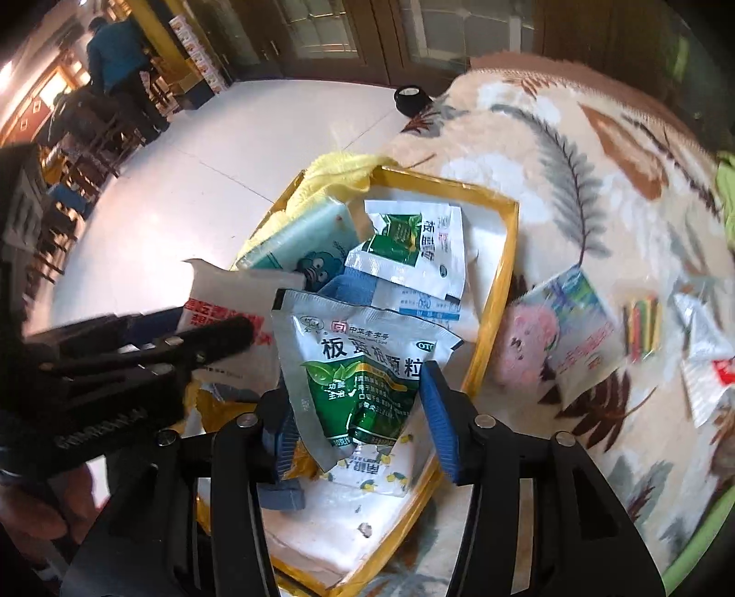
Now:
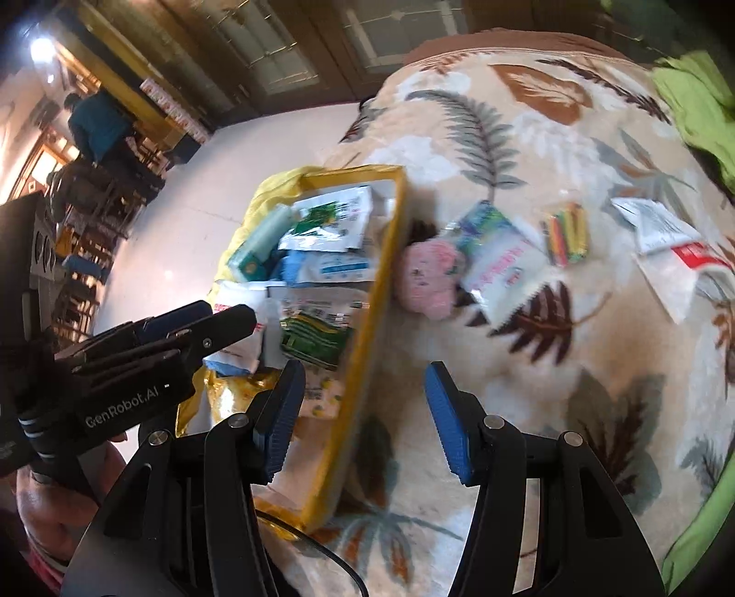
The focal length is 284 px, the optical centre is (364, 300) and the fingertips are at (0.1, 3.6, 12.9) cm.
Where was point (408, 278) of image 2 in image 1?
[505, 346]
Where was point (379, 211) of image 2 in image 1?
[468, 242]
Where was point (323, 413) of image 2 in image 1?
[375, 489]
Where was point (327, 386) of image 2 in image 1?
[386, 461]
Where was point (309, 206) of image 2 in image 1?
[383, 212]
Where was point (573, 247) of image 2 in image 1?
[648, 343]
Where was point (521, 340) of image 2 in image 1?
[582, 424]
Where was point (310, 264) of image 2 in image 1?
[385, 299]
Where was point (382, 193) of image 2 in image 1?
[470, 218]
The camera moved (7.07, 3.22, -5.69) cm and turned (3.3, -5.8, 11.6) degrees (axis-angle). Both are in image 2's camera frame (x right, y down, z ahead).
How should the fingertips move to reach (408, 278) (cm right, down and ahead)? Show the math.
Same point in image 1: (505, 346)
Lens distortion: too large to triangulate
Estimated depth ≈ 19.5 cm
Right of the camera = (x - centre x) · depth / focal length = (408 - 364) · 19.5 / 284 = 3.0 cm
Down from the camera = (y - centre y) · depth / focal length = (278 - 300) · 19.5 / 284 = -1.5 cm
Offset = (right, down, depth) - fingertips = (3.0, -1.5, 19.5) - (0.1, 3.6, 12.9) = (2.9, -5.1, 6.6) cm
Between the fingers? no
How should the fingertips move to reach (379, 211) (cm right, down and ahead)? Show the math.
Same point in image 1: (468, 242)
Lens distortion: small
Corrected for the turn = (468, 242) rotated by (-3.3, 5.8, -11.6) degrees = (487, 234)
Shift in x = 487 - 379 = 108 px
Pixels from centre = 487 - 364 = 123 px
Depth = (focal length · move right - pixels from centre · move ahead) / shift = (284 · 7.07 - 123 · (-5.69)) / 108 = (2007.88 - (-699.87)) / 108 = 2707.75 / 108 = 25.1 cm
Right of the camera ≈ 1.4 cm
Down from the camera ≈ -8.2 cm
Offset = (right, down, depth) - fingertips = (1.4, -8.2, 25.1) - (0.1, 3.6, 12.9) = (1.3, -11.8, 12.2) cm
Between the fingers? no
